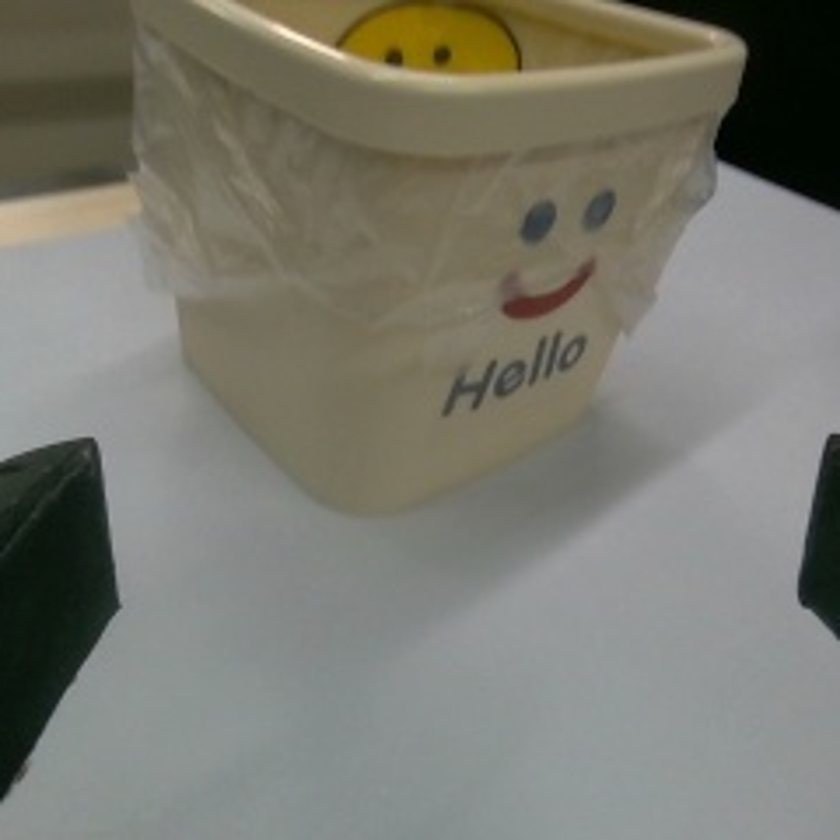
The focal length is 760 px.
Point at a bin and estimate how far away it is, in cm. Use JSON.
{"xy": [425, 169], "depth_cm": 18.0}
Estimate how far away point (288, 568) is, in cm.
24.5
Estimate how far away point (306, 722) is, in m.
0.20
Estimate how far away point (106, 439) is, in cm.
28.2
